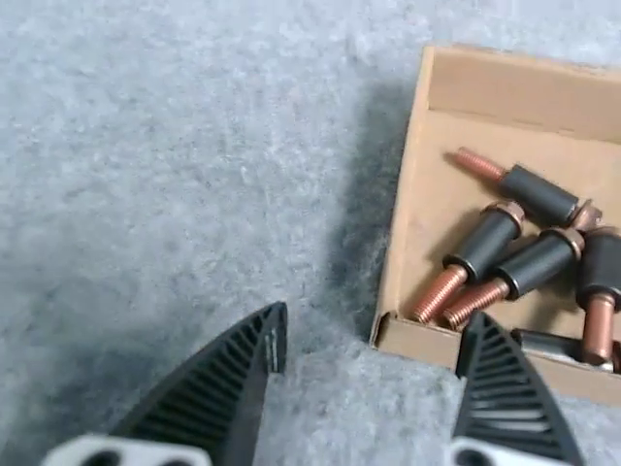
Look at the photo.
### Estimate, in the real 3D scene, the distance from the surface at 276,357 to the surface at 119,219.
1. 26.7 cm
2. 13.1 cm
2

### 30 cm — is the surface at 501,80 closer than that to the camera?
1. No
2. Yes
2

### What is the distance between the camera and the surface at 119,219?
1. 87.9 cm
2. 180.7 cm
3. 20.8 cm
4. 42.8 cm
3

